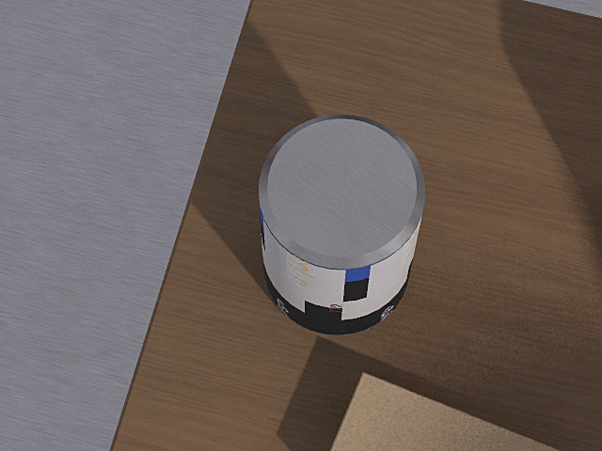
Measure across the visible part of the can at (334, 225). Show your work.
Actual size ≈ 7.0 cm
Opposite edges: (261, 225), (419, 225)
Size in the image = 419 - 261 = 158 px
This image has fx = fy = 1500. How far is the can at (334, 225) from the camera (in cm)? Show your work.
Distance = focal length * actual size / size in the image = 1500 * 7.0 / 158 = 66.5 cm
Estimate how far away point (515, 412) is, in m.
0.737
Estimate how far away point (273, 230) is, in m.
0.657
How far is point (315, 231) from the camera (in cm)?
65.3
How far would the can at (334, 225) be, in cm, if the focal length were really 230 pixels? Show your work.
Distance = focal length * actual size / size in the image = 230 * 7.0 / 158 = 10.2 cm
